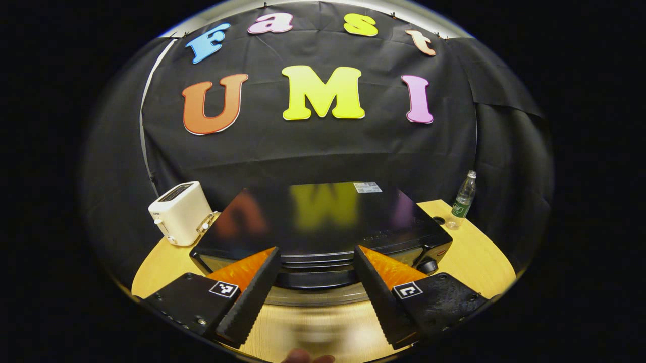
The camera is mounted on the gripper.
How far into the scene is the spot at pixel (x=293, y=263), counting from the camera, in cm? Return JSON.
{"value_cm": 12.6}
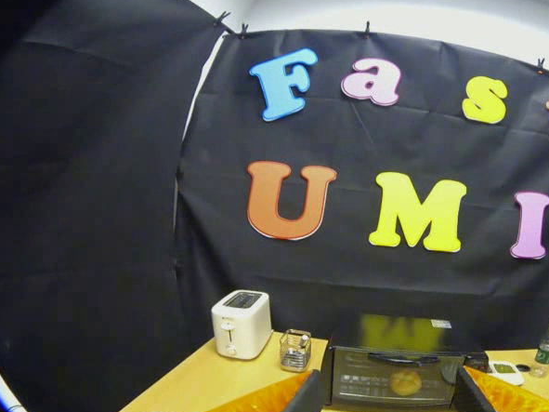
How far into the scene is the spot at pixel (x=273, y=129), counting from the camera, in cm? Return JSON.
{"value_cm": 104.1}
